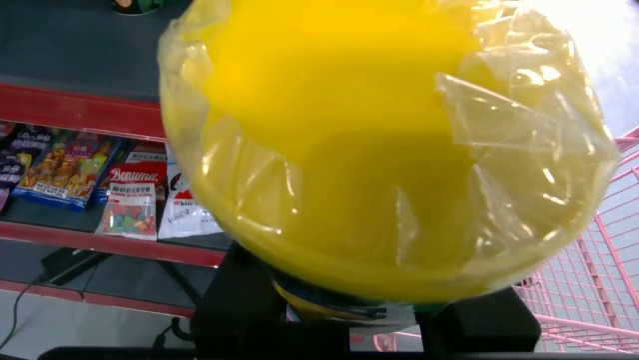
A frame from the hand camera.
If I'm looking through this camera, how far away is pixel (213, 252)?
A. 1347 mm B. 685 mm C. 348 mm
B
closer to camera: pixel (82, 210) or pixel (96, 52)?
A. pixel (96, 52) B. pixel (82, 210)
A
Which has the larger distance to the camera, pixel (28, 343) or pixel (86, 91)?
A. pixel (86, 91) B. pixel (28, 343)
B
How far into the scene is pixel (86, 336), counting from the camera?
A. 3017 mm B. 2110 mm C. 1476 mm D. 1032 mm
D
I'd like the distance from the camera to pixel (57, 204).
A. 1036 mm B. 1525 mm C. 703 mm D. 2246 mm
C
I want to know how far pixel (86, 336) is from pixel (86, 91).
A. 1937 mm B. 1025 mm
B
